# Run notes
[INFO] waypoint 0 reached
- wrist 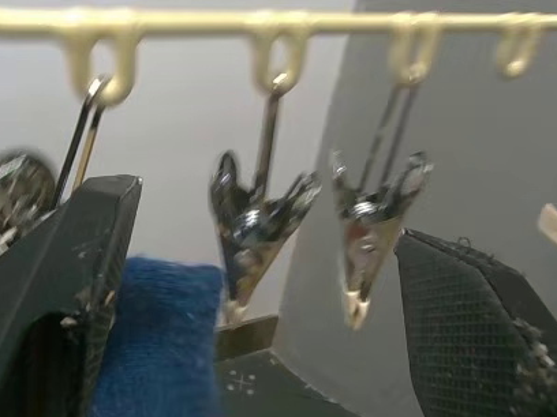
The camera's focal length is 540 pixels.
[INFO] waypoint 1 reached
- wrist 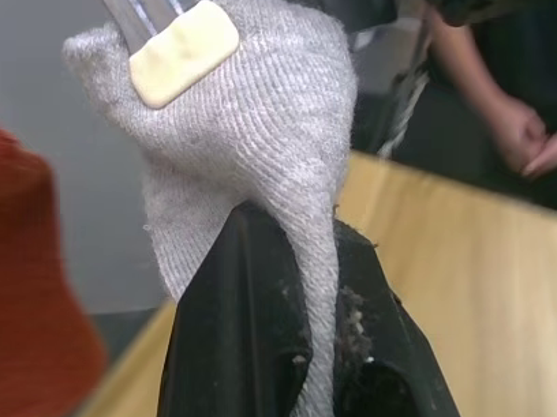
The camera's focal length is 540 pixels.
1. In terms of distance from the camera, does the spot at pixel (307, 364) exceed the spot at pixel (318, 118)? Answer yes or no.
No.
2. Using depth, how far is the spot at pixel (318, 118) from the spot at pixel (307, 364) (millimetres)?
38 mm.
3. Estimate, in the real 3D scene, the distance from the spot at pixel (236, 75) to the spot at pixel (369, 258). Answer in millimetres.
38 mm.
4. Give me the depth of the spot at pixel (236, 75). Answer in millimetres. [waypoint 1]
90 mm.
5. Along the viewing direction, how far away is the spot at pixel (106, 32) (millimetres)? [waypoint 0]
125 mm.
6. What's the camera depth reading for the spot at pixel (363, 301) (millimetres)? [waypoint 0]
166 mm.
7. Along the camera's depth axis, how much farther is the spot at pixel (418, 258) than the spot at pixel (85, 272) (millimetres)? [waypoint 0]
32 mm.
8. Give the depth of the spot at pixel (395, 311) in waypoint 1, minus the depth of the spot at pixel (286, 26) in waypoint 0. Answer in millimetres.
-67 mm.
